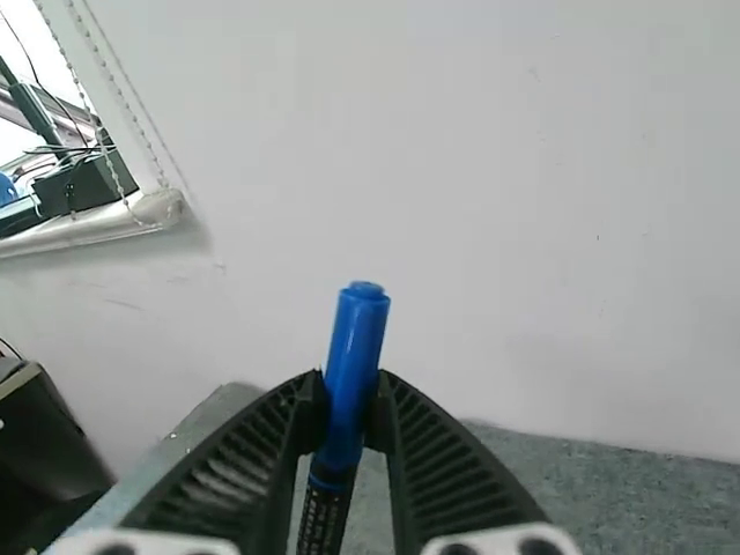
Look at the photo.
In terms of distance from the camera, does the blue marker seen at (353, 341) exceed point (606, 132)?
no
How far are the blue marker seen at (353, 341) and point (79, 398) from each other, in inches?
44.7
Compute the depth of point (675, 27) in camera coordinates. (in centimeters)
26.3
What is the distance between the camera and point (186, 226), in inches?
22.0
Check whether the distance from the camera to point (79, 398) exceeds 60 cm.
yes
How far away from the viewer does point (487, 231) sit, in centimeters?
38.2
